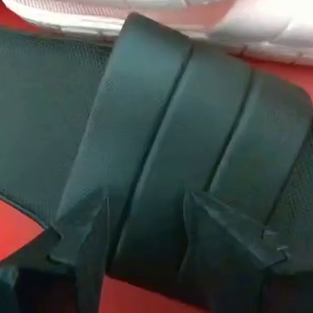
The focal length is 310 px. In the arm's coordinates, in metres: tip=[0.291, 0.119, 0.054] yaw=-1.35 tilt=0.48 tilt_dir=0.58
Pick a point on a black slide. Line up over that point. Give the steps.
Black slide: pixel (92, 150)
Where the gripper would land: (143, 197)
Error right in the picture: about -0.016 m
Error up in the picture: about 0.016 m
Picture right, in the arm's axes = (cos(yaw), sin(yaw)) = (cos(-1.35), sin(-1.35)) = (0.219, -0.976)
Picture up, in the arm's axes = (-sin(yaw), cos(yaw)) = (0.976, 0.219)
Move = error right * picture right + error up * picture up = -0.016 * (0.219, -0.976) + 0.016 * (0.976, 0.219) = (0.012, 0.019) m
Target = tip + move = (0.291, 0.119) + (0.012, 0.019) = (0.303, 0.138) m
Distance to move = sqrt(0.012^2 + 0.019^2) = 0.022 m
Lined up to begin with (within 0.02 m)? 0.022 >= 0.02, so no
